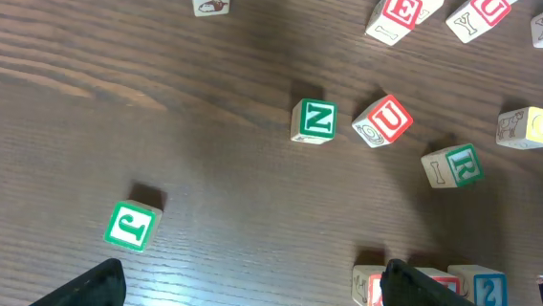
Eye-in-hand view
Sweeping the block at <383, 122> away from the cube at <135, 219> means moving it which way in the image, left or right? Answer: Right
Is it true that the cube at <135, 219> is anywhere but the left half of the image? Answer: No
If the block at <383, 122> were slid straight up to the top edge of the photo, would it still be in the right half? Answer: Yes
